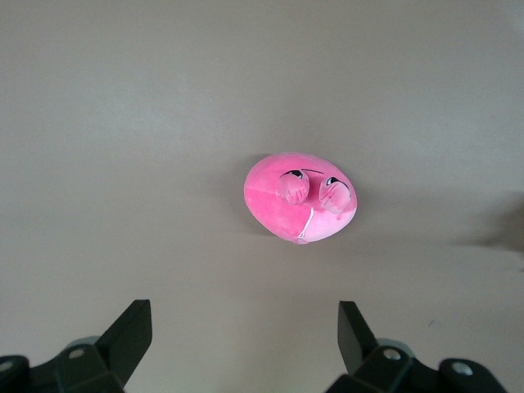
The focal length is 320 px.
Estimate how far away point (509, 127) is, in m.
0.597
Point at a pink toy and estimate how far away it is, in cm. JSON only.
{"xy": [299, 196], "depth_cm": 42.6}
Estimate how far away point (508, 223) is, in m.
0.625
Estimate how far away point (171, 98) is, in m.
0.591
